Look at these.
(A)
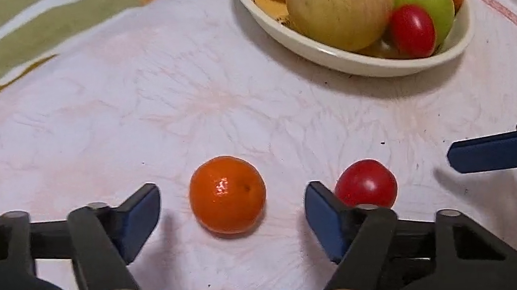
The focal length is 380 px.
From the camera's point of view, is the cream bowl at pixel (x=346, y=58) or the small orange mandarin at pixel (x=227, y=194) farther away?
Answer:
The cream bowl
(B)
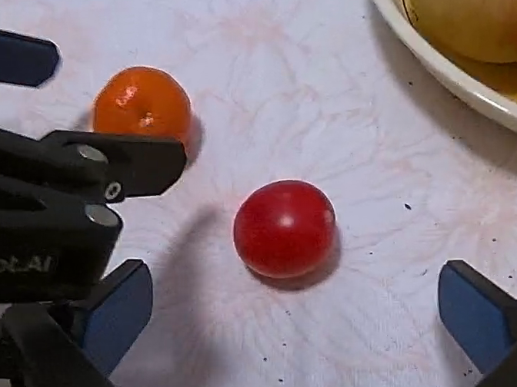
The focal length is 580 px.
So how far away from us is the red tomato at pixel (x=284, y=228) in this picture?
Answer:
0.175 m
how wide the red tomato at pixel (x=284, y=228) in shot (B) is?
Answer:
0.033 m
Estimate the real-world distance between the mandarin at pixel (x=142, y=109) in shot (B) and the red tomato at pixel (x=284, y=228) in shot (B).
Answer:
0.067 m
